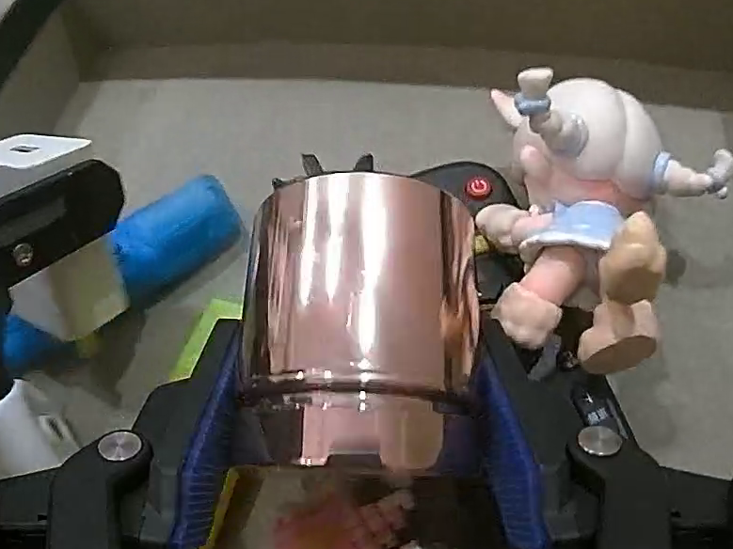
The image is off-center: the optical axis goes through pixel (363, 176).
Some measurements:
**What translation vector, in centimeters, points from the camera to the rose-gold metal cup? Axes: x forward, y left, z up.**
(9.5, -0.1, -1.9)

